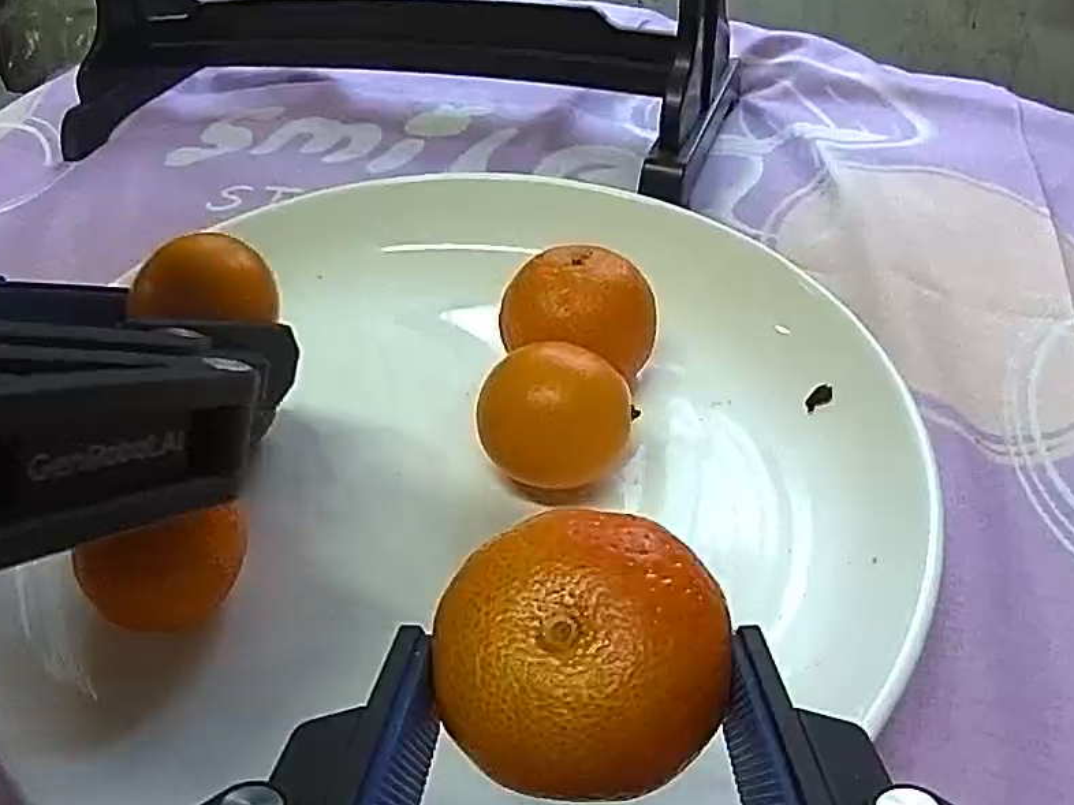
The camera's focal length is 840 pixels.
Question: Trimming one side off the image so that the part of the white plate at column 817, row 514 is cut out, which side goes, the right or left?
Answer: Right

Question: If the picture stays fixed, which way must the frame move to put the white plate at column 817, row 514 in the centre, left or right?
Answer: Right

